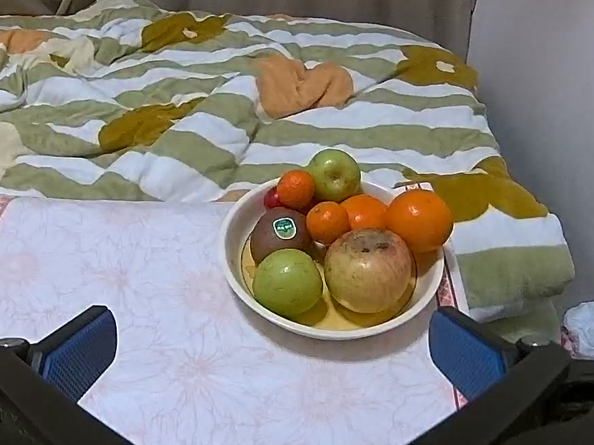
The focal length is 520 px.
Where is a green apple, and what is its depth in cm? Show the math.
Location: (336, 175)
Opposite edges: (326, 149), (344, 200)
Apparent span = √((344 − 326)² + (200 − 149)²) = 54 px
Physical span ≈ 5.1 cm
Depth = focal length × physical span / apparent span = 520 × 5.1 / 54 = 49.1 cm
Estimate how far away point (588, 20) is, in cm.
81.3
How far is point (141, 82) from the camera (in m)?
1.095
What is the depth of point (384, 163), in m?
0.878
